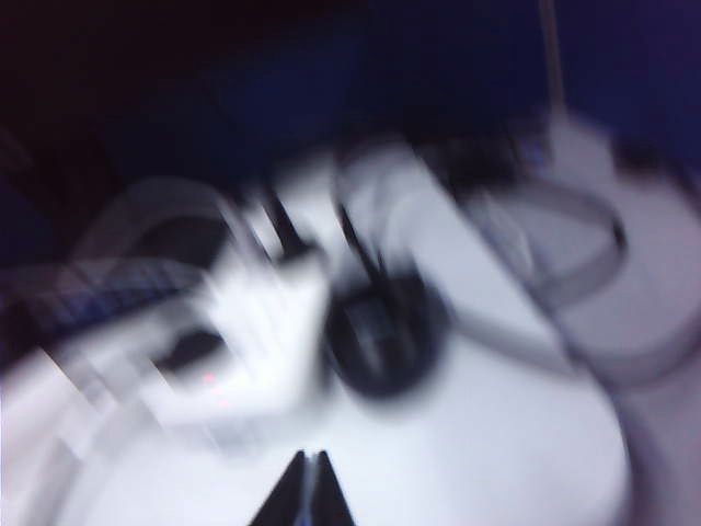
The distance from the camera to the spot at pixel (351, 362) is 25.8 centimetres.
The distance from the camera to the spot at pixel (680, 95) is 42.7 centimetres.
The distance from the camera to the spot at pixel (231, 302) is 34.0 centimetres.
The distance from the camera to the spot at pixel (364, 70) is 55.1 centimetres.
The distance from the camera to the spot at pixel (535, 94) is 60.9 centimetres.
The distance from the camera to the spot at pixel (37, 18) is 35.0 centimetres.
